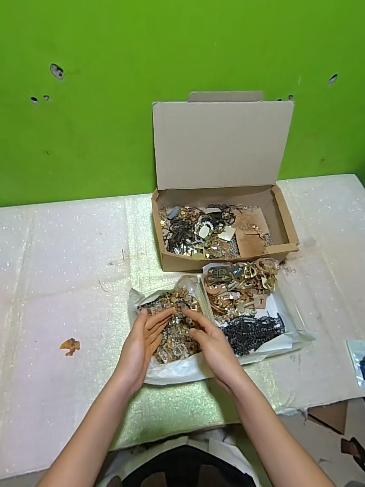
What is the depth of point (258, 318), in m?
0.48
